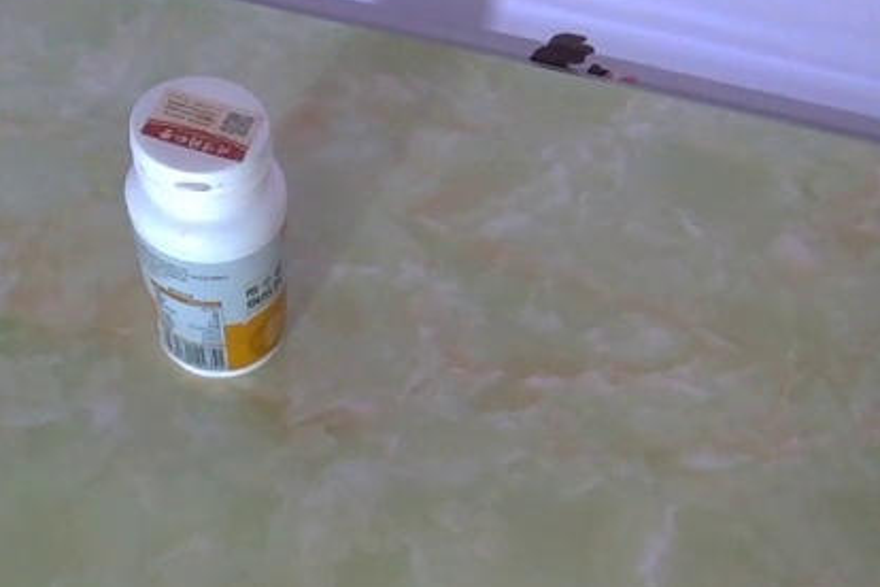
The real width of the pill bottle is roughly two inches.
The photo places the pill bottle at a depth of ten inches.
